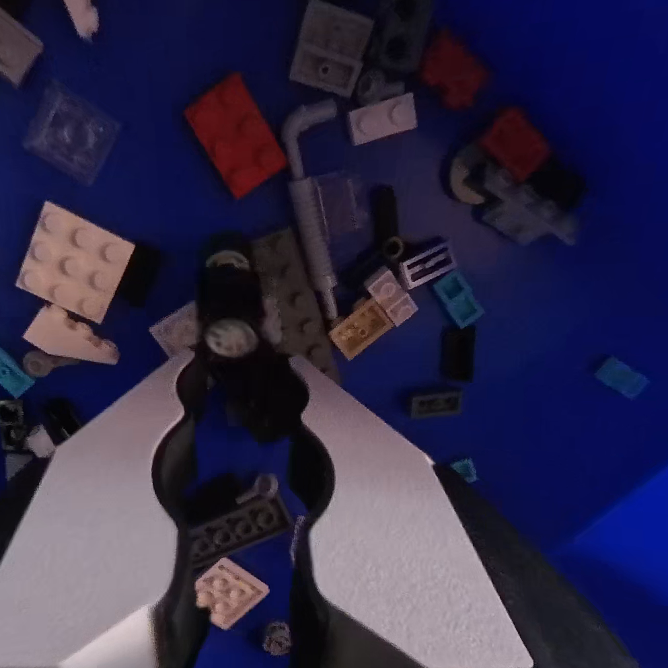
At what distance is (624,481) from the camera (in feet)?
0.67

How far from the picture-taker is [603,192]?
0.16m

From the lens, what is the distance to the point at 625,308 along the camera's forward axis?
0.600 ft

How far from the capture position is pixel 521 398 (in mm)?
185

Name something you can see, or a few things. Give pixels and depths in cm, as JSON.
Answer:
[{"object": "red plate", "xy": [235, 135], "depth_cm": 13.8}, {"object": "tan square plate", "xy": [73, 269], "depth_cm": 13.6}, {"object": "dark grey long plate", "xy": [292, 296], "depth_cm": 15.3}]

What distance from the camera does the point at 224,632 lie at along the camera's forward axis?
0.608ft

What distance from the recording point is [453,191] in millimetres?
157

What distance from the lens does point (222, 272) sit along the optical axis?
0.14 meters

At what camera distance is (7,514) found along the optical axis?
0.239 ft
